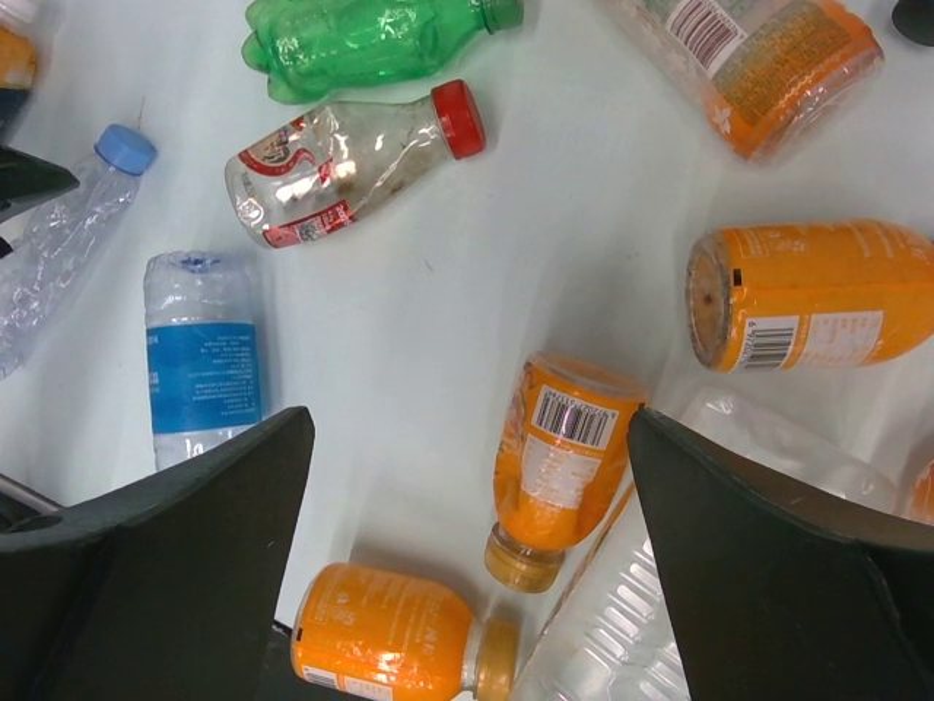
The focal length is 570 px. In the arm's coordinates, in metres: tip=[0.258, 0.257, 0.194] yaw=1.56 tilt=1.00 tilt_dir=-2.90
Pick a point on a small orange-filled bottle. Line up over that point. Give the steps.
Small orange-filled bottle: pixel (384, 636)
Going straight down, the gripper lands at: (566, 407)
Gap right in the picture ≈ -0.098 m
Gap up in the picture ≈ -0.117 m
Picture right, in the arm's axes = (cos(yaw), sin(yaw)) = (cos(1.56), sin(1.56)) = (0.011, 1.000)
Picture up, in the arm's axes = (-sin(yaw), cos(yaw)) = (-1.000, 0.011)
Move = gap right * picture right + gap up * picture up = -0.098 * (0.011, 1.000) + (-0.117) * (-1.000, 0.011) = (0.116, -0.099) m
New position = tip + move = (0.258, 0.257) + (0.116, -0.099) = (0.374, 0.158) m
Distance to move = sqrt(0.116^2 + (-0.099)^2) = 0.153 m
Lined up before the move (within 0.02 m)? 0.153 >= 0.02, so no
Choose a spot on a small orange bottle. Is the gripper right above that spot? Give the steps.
Small orange bottle: pixel (790, 295)
Going straight down, the gripper lands at: (566, 407)
Gap right in the picture ≈ 0.090 m
Gap up in the picture ≈ 0.043 m
Picture right, in the arm's axes = (cos(yaw), sin(yaw)) = (cos(1.56), sin(1.56)) = (0.011, 1.000)
Picture up, in the arm's axes = (-sin(yaw), cos(yaw)) = (-1.000, 0.011)
Move = gap right * picture right + gap up * picture up = 0.090 * (0.011, 1.000) + 0.043 * (-1.000, 0.011) = (-0.042, 0.090) m
New position = tip + move = (0.258, 0.257) + (-0.042, 0.090) = (0.216, 0.347) m
Distance to move = sqrt((-0.042)^2 + 0.090^2) = 0.099 m
Lined up (within 0.02 m)? 0.099 >= 0.02, so no
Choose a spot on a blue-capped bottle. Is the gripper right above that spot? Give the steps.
Blue-capped bottle: pixel (202, 351)
Going straight down, the gripper lands at: (566, 407)
Gap right in the picture ≈ -0.216 m
Gap up in the picture ≈ 0.033 m
Picture right, in the arm's axes = (cos(yaw), sin(yaw)) = (cos(1.56), sin(1.56)) = (0.011, 1.000)
Picture up, in the arm's axes = (-sin(yaw), cos(yaw)) = (-1.000, 0.011)
Move = gap right * picture right + gap up * picture up = -0.216 * (0.011, 1.000) + 0.033 * (-1.000, 0.011) = (-0.035, -0.216) m
New position = tip + move = (0.258, 0.257) + (-0.035, -0.216) = (0.223, 0.041) m
Distance to move = sqrt((-0.035)^2 + (-0.216)^2) = 0.219 m
Lined up (within 0.02 m)? 0.219 >= 0.02, so no
